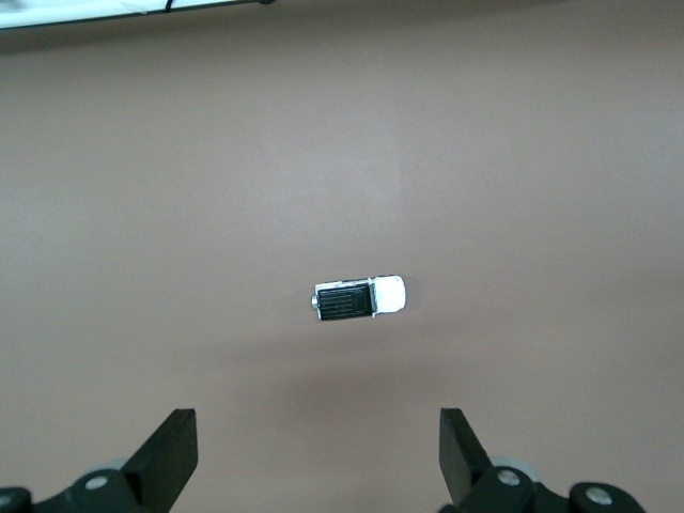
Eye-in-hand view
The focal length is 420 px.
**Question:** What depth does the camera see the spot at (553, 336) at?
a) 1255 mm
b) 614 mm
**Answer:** b

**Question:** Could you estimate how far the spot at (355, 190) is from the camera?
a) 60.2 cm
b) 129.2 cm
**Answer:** a

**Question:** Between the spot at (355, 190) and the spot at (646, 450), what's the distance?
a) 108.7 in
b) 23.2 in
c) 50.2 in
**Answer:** b

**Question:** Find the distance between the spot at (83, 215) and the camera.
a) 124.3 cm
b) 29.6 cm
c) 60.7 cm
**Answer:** c

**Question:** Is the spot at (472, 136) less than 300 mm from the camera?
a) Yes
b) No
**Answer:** b

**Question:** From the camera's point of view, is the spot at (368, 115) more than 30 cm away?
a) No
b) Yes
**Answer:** b

